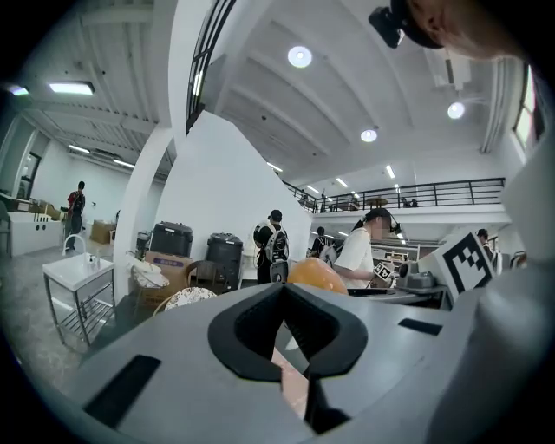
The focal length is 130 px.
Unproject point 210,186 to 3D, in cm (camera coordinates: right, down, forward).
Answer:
(-132.4, -65.3, 232.3)

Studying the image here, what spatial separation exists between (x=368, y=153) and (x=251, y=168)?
16.838ft

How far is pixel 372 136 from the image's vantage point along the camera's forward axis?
9.975ft

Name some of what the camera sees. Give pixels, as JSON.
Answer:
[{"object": "food", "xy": [317, 275]}]

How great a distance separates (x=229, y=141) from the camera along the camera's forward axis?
2515 mm

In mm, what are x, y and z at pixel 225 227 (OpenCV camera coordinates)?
(-1065, 140, 2481)

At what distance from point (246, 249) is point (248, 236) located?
307 mm

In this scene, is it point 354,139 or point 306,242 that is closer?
point 306,242

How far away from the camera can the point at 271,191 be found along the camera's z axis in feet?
10.343

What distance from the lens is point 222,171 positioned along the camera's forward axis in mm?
2455

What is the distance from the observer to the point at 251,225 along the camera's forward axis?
2812 millimetres

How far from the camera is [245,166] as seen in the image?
275.7cm

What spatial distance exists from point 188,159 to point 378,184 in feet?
27.404

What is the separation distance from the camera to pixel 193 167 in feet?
6.992

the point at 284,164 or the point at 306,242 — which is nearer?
the point at 306,242

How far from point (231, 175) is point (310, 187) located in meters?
6.580

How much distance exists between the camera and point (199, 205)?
86.82 inches

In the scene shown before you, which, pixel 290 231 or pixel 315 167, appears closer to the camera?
pixel 290 231
